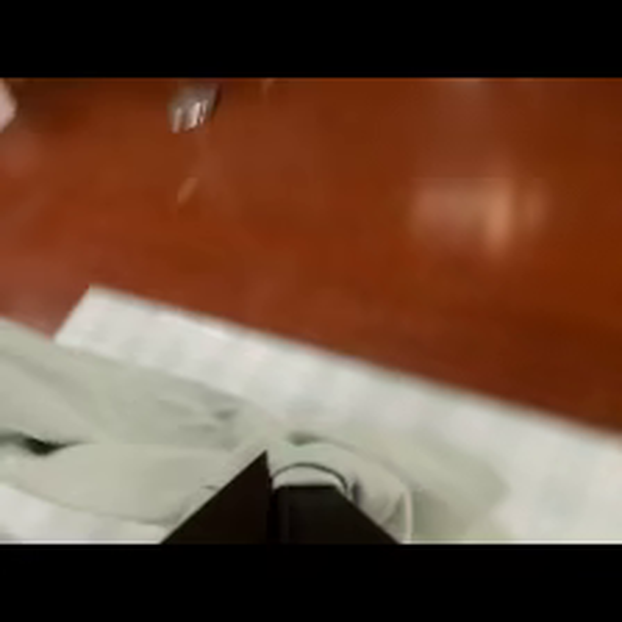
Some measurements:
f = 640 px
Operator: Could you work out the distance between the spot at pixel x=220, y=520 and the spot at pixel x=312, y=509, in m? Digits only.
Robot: 0.022
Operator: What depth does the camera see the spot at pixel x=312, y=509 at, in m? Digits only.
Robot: 0.149
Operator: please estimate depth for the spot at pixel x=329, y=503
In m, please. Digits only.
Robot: 0.152
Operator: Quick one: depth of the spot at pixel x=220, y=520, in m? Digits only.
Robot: 0.141
